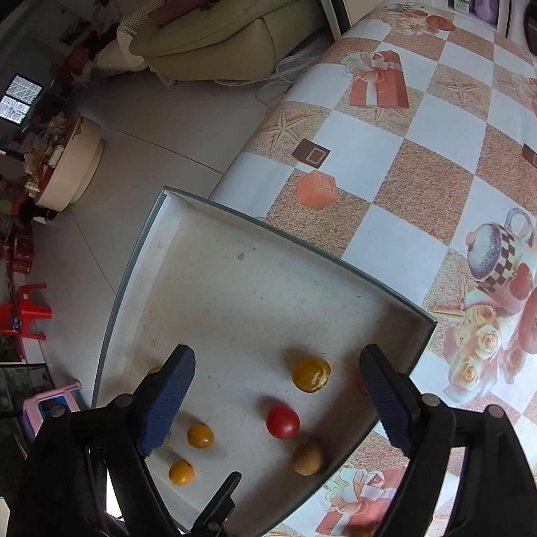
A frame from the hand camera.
Input: Determine whether the orange fruit is narrower than 0.048 m.
A: No B: Yes
Output: B: Yes
Input: distance from camera to the checkered tablecloth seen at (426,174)?
A: 0.06 m B: 0.10 m C: 0.15 m D: 0.04 m
Output: C: 0.15 m
